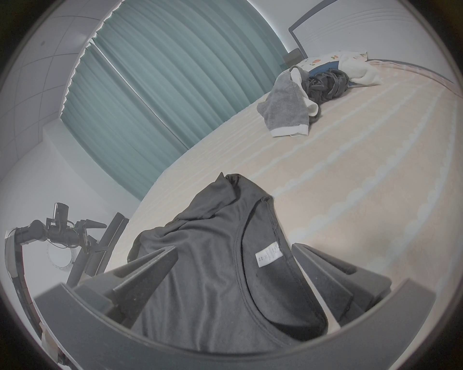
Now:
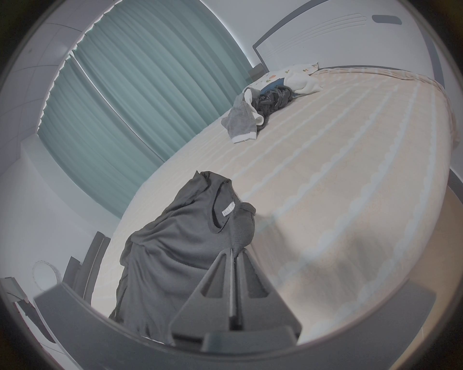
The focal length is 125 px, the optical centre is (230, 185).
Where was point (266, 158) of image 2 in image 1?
[332, 172]
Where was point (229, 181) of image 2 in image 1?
[270, 198]
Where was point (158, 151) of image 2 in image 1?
[182, 138]
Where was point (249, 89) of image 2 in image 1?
[296, 69]
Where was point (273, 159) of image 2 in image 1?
[345, 176]
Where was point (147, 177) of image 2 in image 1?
[171, 163]
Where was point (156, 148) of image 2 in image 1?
[180, 135]
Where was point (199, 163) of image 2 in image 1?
[225, 159]
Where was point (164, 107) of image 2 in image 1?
[190, 92]
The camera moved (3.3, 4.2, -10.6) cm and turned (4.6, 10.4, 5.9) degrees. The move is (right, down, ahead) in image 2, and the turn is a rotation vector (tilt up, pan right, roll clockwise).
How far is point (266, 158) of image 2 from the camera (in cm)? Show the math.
In image 1: (332, 172)
Lens distortion: too large to triangulate
Estimated depth ~ 28.4 cm
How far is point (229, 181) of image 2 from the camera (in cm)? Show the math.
In image 1: (270, 198)
Lens distortion: small
Corrected for the turn = (270, 198) rotated by (-4.6, -10.4, -5.9) degrees = (248, 205)
Shift in y = 205 - 181 = 24 px
Pixels from centre = 205 - 185 = 20 px
Depth = (focal length * move down - pixels from centre * move ahead) / shift = (125 * 4.2 - 20 * (-10.6)) / 24 = (525 - (-212)) / 24 = 737 / 24 = 30.7 cm
